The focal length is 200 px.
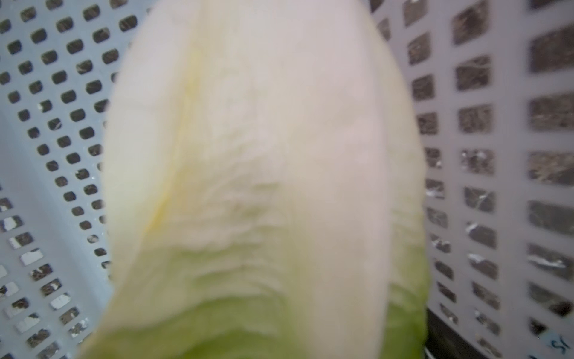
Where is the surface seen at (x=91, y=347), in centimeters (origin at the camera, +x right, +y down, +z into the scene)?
(-6.2, 5.0, 6.4)

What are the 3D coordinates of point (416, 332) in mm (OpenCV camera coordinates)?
(46, 51, 71)

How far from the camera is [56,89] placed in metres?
0.111

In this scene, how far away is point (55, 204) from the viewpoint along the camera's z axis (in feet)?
0.422

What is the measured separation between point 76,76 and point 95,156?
0.041 meters

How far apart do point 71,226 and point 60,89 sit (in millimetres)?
81

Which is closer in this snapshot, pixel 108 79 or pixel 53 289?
pixel 108 79

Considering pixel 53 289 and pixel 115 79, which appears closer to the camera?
pixel 115 79

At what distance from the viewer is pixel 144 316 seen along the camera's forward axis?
66 millimetres

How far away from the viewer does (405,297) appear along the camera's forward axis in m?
0.076

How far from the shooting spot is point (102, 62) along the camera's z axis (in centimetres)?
10.5

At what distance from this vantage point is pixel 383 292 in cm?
6.9

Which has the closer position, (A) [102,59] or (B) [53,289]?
(A) [102,59]

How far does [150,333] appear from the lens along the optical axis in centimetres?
6.4

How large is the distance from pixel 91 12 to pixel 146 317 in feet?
0.444

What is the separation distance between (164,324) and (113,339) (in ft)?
0.051

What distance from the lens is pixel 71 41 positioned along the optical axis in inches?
4.07
